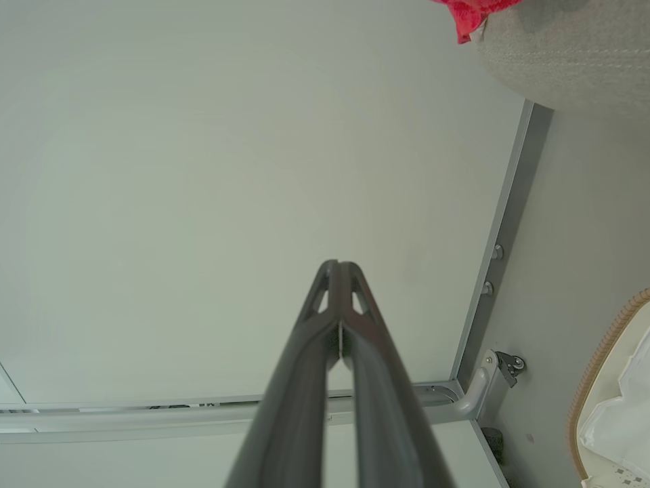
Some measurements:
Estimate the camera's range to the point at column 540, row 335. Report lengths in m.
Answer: 0.683 meters
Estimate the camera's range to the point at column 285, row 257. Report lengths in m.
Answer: 0.722 meters
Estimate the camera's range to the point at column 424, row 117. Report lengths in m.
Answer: 0.606 meters
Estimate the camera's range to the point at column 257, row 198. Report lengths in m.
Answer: 0.656 meters
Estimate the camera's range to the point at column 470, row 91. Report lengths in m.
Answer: 0.588 meters
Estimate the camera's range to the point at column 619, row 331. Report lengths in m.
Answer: 0.356 meters
